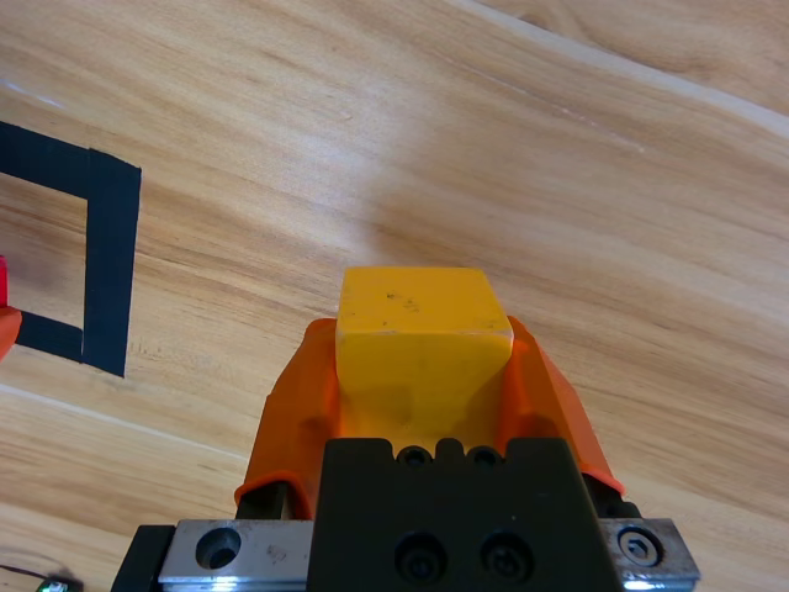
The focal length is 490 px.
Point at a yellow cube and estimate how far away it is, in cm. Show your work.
Position in the image: (423, 332)
Opposite edges: (337, 360), (507, 360)
Size in pixels = 507 - 337 = 170 px
Actual size ≈ 4.1 cm
Depth = focal length × actual size / size in pixels = 490 × 4.1 / 170 = 11.8 cm
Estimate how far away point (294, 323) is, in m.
0.205
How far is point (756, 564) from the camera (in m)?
0.252
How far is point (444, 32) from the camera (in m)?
0.151
